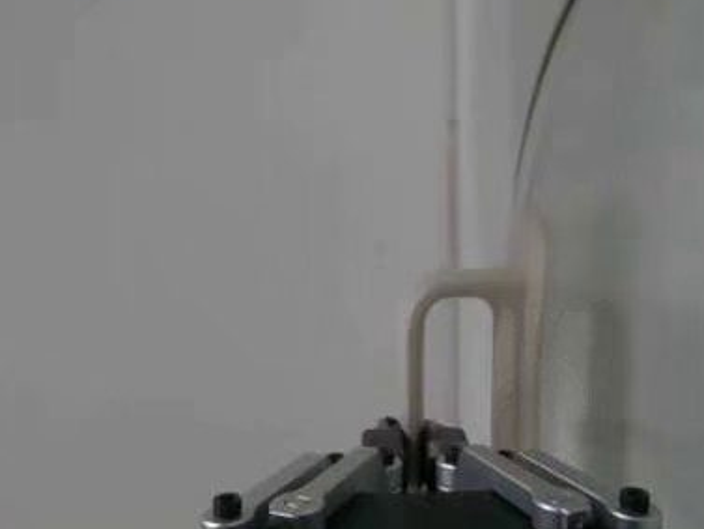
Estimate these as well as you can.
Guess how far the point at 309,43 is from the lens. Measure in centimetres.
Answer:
~53.6 centimetres
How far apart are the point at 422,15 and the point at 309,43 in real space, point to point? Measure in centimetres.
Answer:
~10.0 centimetres
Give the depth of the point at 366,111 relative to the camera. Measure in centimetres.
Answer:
~54.0 centimetres
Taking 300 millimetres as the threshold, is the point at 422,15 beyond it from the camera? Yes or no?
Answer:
yes
